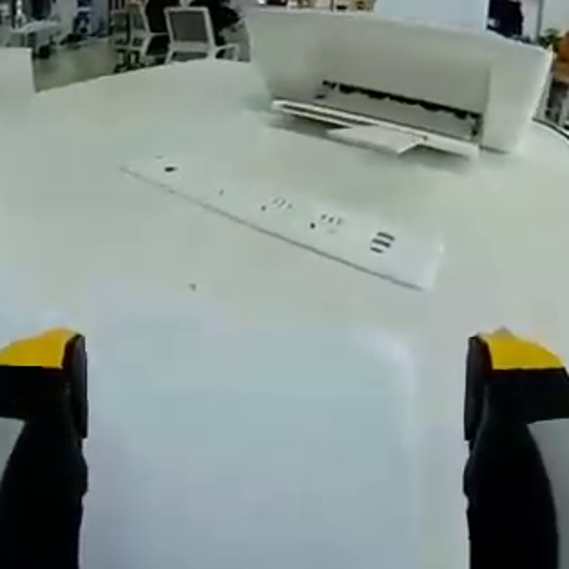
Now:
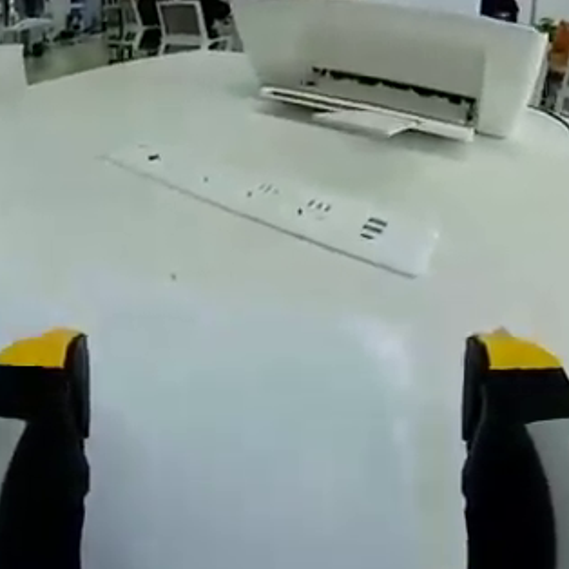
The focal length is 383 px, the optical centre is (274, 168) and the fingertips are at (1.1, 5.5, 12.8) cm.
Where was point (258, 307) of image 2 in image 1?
[274, 315]
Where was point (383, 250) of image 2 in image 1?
[391, 264]
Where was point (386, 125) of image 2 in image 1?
[396, 143]
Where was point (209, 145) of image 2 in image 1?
[222, 158]
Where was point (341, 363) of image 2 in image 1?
[352, 368]
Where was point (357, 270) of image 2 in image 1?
[366, 282]
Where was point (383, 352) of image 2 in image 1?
[389, 360]
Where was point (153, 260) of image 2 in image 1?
[164, 270]
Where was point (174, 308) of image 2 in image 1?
[184, 317]
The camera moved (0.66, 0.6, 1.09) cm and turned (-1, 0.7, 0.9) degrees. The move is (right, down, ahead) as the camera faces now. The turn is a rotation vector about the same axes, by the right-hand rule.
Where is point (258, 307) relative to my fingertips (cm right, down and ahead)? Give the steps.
Match in image 1: (274, 315)
Lens distortion: too large to triangulate
Depth by eye ≈ 17.8 cm
Right of the camera ≈ -0.8 cm
Down from the camera ≈ 6.8 cm
From the fingertips = (right, down, depth) - fingertips = (-0.8, 6.8, 17.8) - (1.1, 5.5, 12.8) = (-1.9, 1.3, 5.0) cm
Is that point where the fingertips would close? no
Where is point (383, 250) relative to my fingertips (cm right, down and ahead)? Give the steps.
Match in image 1: (391, 264)
Lens distortion: small
With the camera's turn undone = (391, 264) rotated by (1, -0.7, -0.9) degrees = (387, 255)
Shift in y = 255 - 250 = 5 px, too small to triangulate
Depth by eye ≈ 22.1 cm
Right of the camera ≈ 6.6 cm
Down from the camera ≈ 5.0 cm
From the fingertips = (right, down, depth) - fingertips = (6.6, 5.0, 22.1) - (1.1, 5.5, 12.8) = (5.5, -0.5, 9.3) cm
Is that point where the fingertips would close? no
